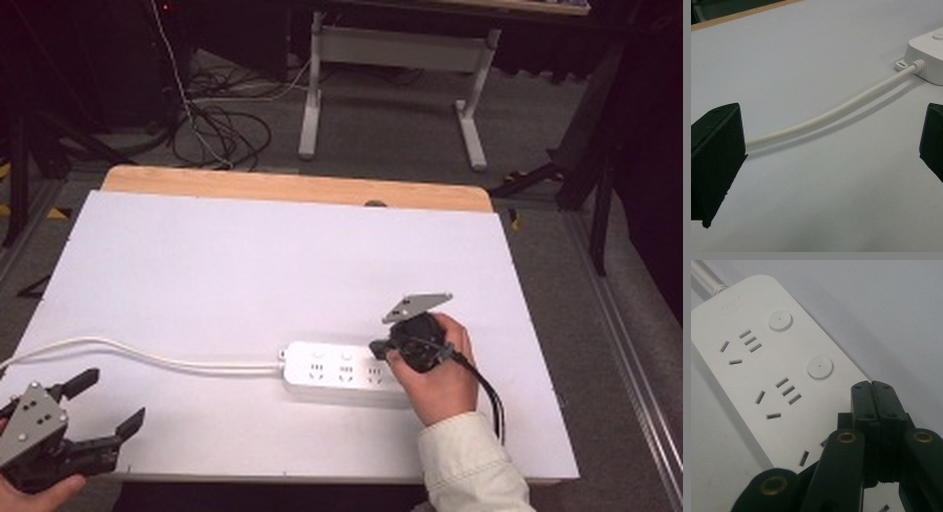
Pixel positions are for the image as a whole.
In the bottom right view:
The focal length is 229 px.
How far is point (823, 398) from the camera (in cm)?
12.4
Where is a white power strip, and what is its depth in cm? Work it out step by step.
Position in the image: (764, 365)
Edge pixels: (731, 401), (828, 336)
Span in pixels = √((828 − 731)² + (401 − 336)²) = 117 px
Real span ≈ 6.6 cm
Distance = focal length × real span ÷ span in pixels = 229 × 6.6 ÷ 117 = 12.9 cm
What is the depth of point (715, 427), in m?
0.151
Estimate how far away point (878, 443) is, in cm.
7.5
